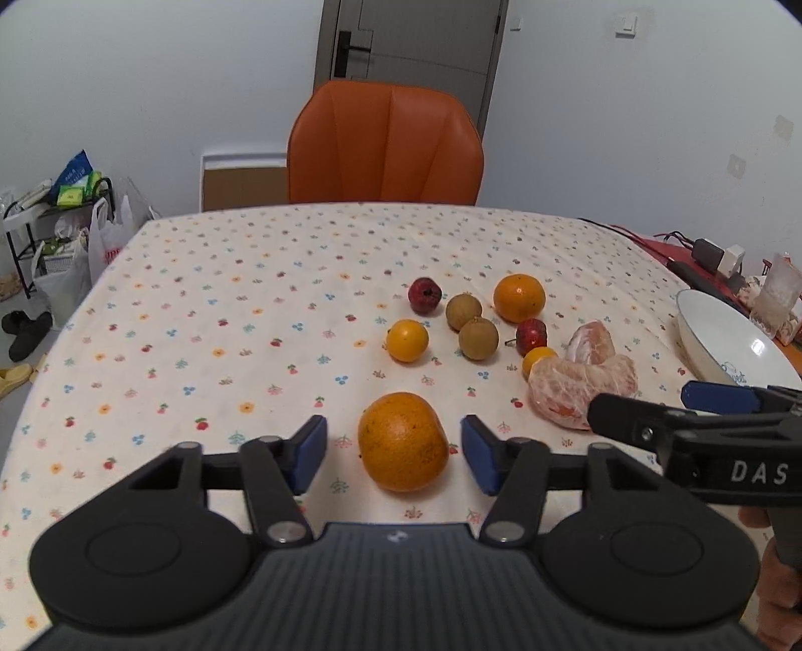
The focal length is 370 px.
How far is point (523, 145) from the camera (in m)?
1.47
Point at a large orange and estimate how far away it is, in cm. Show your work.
Pixel: (402, 439)
Opposite edges: (361, 457), (441, 427)
Size in the image = √((441 − 361)² + (457 − 427)²) = 85 px
Physical size ≈ 3.6 cm
Distance from the camera = focal length × physical size ÷ size in the image = 370 × 3.6 ÷ 85 = 15.7 cm
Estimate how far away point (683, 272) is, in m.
0.46
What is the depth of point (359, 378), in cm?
21.4
